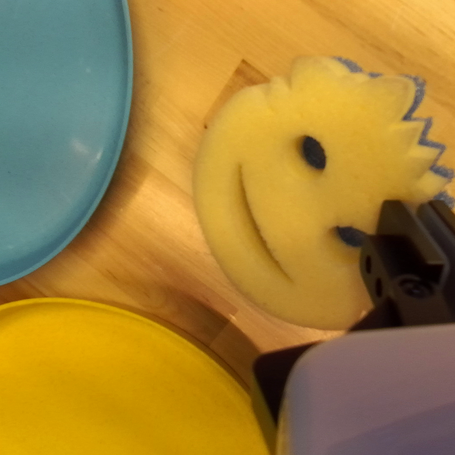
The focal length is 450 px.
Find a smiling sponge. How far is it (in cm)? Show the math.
Position in the image: (315, 152)
Edge pixels: (238, 286), (391, 76)
Size in the image = sqrt((391 - 238)**2 + (286 - 76)**2) = 260 px
True size ~ 11.1 cm
Depth = focal length * true size / size in the image = 450 * 11.1 / 260 = 19.2 cm
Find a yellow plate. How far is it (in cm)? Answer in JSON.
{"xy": [60, 376], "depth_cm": 28.0}
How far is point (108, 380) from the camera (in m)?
0.273
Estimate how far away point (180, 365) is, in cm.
25.9
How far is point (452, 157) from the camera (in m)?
0.207
